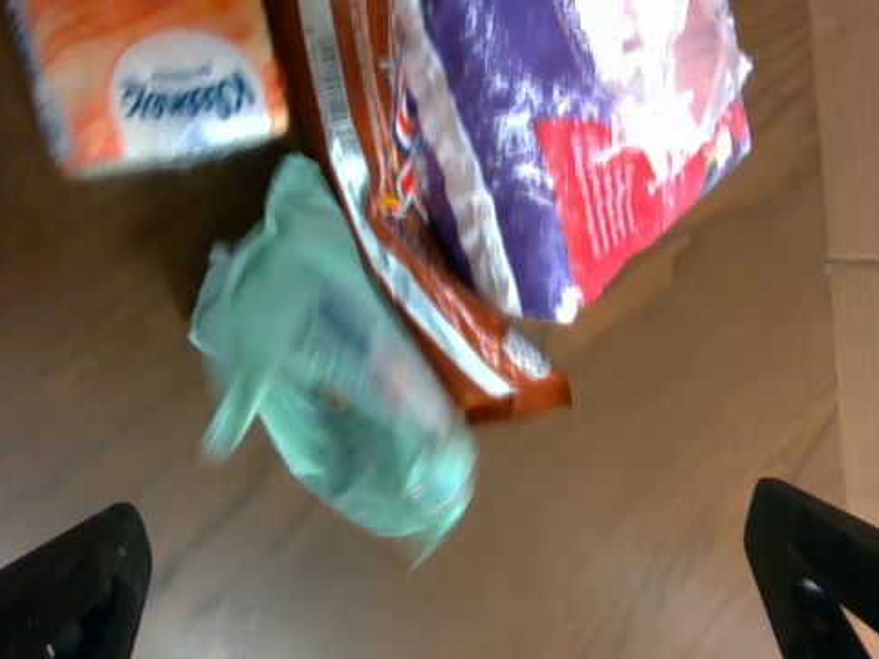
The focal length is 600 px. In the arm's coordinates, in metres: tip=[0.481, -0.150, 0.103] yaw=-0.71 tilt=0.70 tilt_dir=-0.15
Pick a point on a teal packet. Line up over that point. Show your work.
Teal packet: at (315, 365)
Where the gripper would land: (231, 418)
Offset right in the image ≈ 0.007 m
Offset up in the image ≈ 0.021 m
Image right, in the arm's axes = (cos(yaw), sin(yaw)) = (cos(-0.71), sin(-0.71)) = (0.758, -0.652)
Image up, in the arm's axes = (-sin(yaw), cos(yaw)) = (0.652, 0.758)
Move = offset right · image right + offset up · image up = 0.007 · (0.758, -0.652) + 0.021 · (0.652, 0.758) = (0.019, 0.011) m
Goal = tip + move = (0.481, -0.150) + (0.019, 0.011) = (0.500, -0.139) m
Length of the move = √(0.019² + 0.011²) = 0.022 m
Lined up before moving (within 0.02 m)? 0.022 ≥ 0.02, so no
